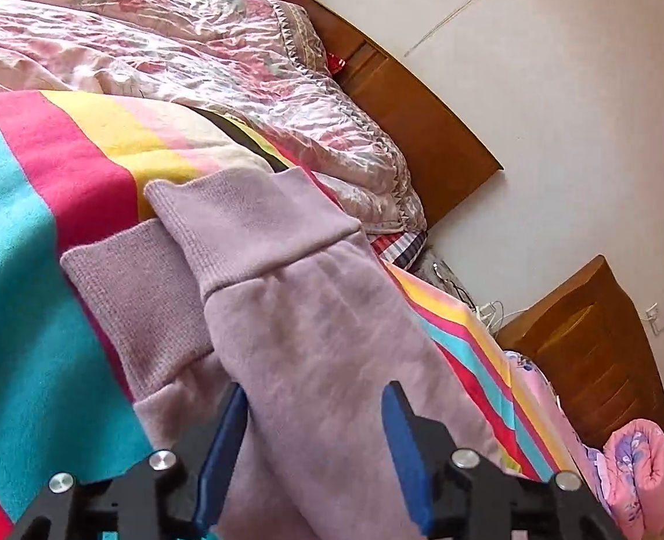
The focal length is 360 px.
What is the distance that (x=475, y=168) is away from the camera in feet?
4.58

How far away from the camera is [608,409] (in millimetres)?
1332

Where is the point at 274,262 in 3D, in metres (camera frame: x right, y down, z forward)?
(-0.025, -0.003, 0.156)

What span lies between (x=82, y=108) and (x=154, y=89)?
0.965 ft

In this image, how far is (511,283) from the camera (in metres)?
1.52

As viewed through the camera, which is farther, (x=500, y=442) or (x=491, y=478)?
(x=500, y=442)

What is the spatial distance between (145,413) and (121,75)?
44.3cm

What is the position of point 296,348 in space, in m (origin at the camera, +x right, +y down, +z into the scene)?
(-0.014, 0.031, 0.140)

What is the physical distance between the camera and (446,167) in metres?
1.43

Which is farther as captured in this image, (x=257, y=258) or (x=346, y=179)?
(x=346, y=179)

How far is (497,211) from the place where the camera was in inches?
57.45

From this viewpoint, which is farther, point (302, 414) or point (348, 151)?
point (348, 151)

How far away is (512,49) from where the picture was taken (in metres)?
1.21

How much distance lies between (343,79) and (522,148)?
83.7 centimetres

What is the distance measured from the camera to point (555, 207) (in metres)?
1.36

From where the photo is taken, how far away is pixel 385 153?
4.116 feet

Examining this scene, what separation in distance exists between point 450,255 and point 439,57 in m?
0.91
